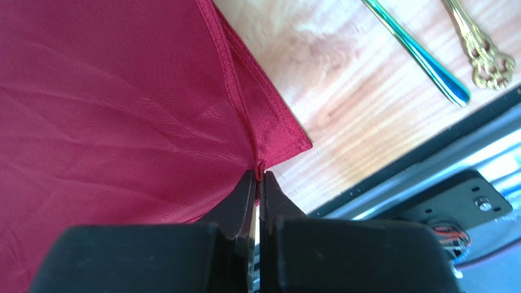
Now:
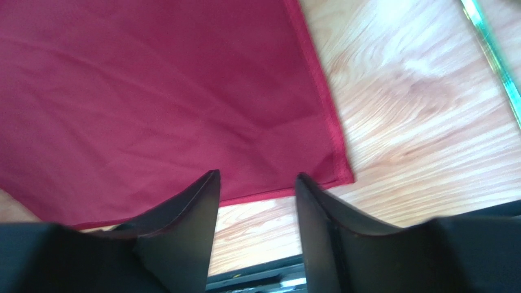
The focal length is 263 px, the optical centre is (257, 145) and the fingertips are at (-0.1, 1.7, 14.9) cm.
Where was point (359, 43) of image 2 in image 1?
[244, 18]
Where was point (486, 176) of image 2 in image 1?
[408, 116]
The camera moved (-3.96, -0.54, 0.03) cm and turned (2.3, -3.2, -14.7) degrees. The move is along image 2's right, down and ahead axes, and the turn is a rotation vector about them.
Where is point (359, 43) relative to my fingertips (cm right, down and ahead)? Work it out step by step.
Match in image 1: (244, 18)
Lens distortion: small
Corrected for the turn = (244, 18) rotated by (-2.3, 3.2, 14.7) degrees = (289, 33)
Disparity in x = 289 - 359 = -70 px
Pixels from centre = 289 - 257 = 32 px
Depth = (focal length × move right - pixels from centre × move ahead) / disparity = (263 × (-3.96) - 32 × 0.03) / (-70) = (-1041.48 - 0.96) / (-70) = -1042.44 / (-70) = 14.9 cm
Right of the camera = (x - centre x) × depth / focal length = (359 - 257) × 14.9 / 263 = 5.8 cm
Down from the camera = (y - centre y) × depth / focal length = (43 - 145) × 14.9 / 263 = -5.8 cm
Offset = (right, down, depth) - fingertips = (5.8, -5.8, 14.9) - (-0.1, 1.7, 14.9) = (5.9, -7.5, 0.0) cm
Between the fingers? no
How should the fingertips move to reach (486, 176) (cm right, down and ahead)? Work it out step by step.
Match in image 1: (408, 116)
Lens distortion: small
Corrected for the turn = (408, 116) rotated by (-2.3, 3.2, 14.7) degrees = (429, 168)
Disparity in x = 429 - 486 = -57 px
Pixels from centre = 429 - 257 = 172 px
Depth = (focal length × move right - pixels from centre × move ahead) / disparity = (263 × (-3.96) - 172 × 0.03) / (-57) = (-1041.48 - 5.16) / (-57) = -1046.64 / (-57) = 18.4 cm
Right of the camera ≈ 16.2 cm
Down from the camera ≈ 2.2 cm
Offset = (right, down, depth) - fingertips = (16.2, 2.2, 18.4) - (-0.1, 1.7, 14.9) = (16.3, 0.5, 3.5) cm
Between the fingers? no
